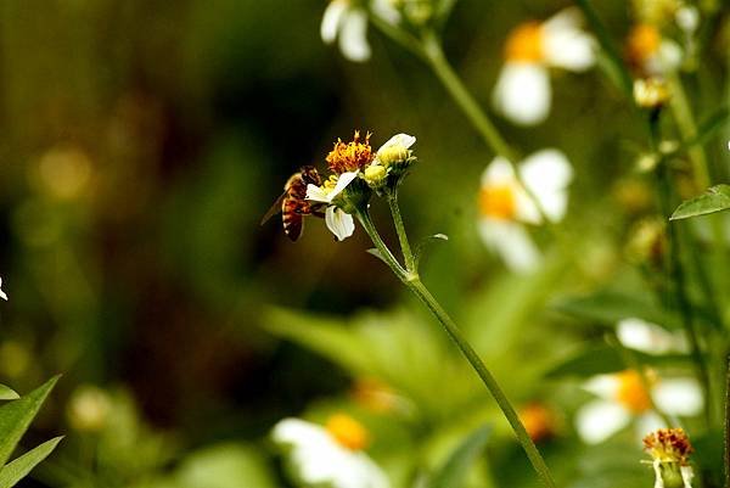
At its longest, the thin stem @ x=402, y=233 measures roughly 1.3 cm.
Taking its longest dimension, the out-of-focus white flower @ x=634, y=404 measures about 3.1 cm.
